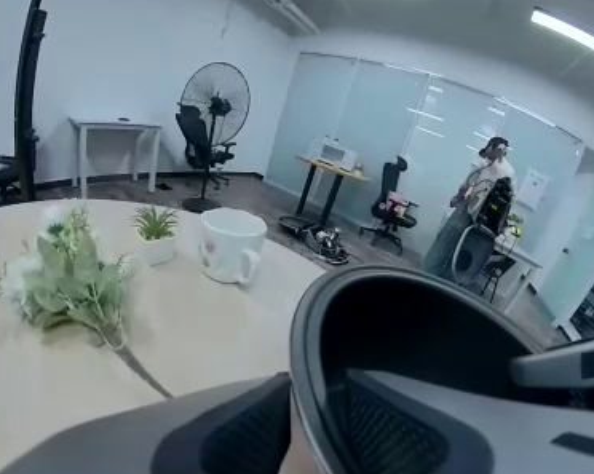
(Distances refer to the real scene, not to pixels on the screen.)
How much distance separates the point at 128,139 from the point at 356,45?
3316 millimetres

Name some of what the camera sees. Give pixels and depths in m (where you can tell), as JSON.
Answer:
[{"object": "white mug", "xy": [230, 244], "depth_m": 0.318}, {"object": "dark inner pot", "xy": [441, 340], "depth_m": 0.163}, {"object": "green sprig", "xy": [66, 284]}]

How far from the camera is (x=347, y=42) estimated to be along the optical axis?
305.6 centimetres

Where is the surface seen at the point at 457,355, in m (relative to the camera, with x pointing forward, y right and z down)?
(0.155, 0.128, 0.094)

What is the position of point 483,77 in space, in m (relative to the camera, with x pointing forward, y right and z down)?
(2.250, 2.296, -2.081)

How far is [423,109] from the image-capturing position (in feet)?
9.00

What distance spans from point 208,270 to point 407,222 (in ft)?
9.42

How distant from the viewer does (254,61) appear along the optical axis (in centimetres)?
312.2

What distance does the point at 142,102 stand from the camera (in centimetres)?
231.3

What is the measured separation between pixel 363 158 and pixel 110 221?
3.36 m

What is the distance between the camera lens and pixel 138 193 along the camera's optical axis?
2320 mm

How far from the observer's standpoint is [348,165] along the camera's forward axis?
2.79 metres

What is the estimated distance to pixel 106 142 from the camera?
219.9cm

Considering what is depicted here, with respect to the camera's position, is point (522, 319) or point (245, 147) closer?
point (522, 319)

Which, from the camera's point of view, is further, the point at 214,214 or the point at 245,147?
the point at 245,147

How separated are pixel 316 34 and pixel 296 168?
224.4cm

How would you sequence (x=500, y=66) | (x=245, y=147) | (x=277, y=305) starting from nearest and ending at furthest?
(x=277, y=305), (x=500, y=66), (x=245, y=147)

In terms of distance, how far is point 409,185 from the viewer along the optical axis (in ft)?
9.96
